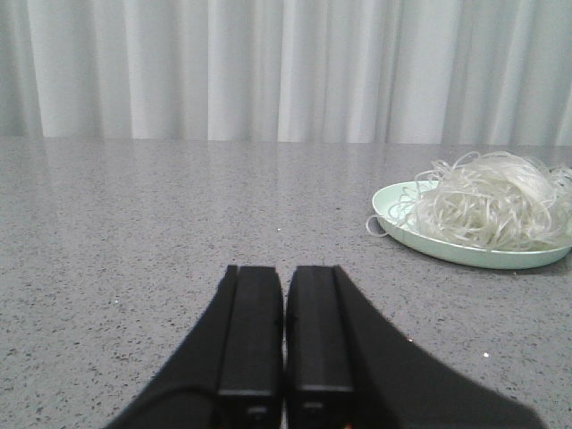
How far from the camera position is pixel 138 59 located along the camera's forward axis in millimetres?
743

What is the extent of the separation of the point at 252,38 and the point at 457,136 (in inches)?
16.47

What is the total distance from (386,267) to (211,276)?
0.140 m

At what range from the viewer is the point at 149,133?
0.787 meters

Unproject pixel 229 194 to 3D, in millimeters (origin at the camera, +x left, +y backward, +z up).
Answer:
(68, -514, 0)

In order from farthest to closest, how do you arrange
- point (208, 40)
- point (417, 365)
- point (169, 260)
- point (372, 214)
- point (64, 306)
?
1. point (208, 40)
2. point (372, 214)
3. point (169, 260)
4. point (64, 306)
5. point (417, 365)

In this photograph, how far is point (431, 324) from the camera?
0.933ft

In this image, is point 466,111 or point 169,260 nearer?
point 169,260

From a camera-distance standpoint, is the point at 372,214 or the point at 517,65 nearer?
the point at 372,214

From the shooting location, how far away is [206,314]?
9.2 centimetres

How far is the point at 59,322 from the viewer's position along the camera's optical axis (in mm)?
276

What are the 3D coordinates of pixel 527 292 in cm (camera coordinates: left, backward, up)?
(-17.8, -32.6, -7.2)

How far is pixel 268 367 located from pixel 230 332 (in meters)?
0.012

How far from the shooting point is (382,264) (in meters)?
0.358

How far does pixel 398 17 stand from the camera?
763 millimetres

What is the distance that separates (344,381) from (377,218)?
13.73 inches

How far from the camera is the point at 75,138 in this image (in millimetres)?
769

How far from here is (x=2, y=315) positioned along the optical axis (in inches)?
11.07

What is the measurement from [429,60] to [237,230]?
1.763ft

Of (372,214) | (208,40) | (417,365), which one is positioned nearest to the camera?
(417,365)

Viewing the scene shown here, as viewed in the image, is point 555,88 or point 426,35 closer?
point 426,35

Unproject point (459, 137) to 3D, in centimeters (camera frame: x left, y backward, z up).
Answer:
(-32.6, -83.1, 10.8)

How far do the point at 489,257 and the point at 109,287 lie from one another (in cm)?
28.6
